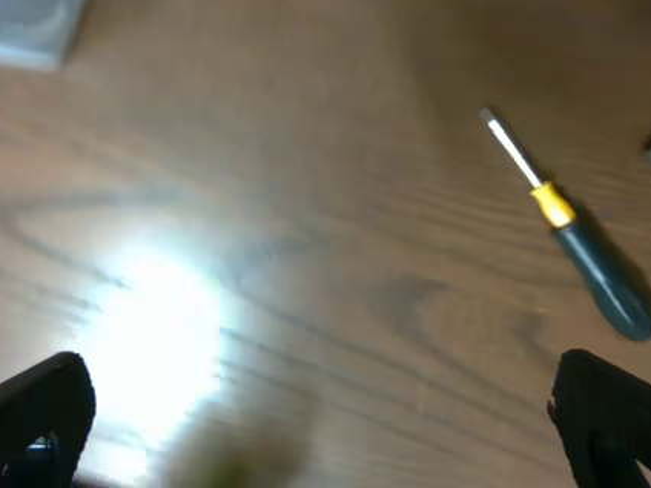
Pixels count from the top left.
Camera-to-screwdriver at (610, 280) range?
259mm
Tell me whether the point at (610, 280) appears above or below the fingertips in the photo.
above
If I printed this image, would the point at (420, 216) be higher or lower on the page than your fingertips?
higher
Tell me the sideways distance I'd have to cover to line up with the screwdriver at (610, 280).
154mm right
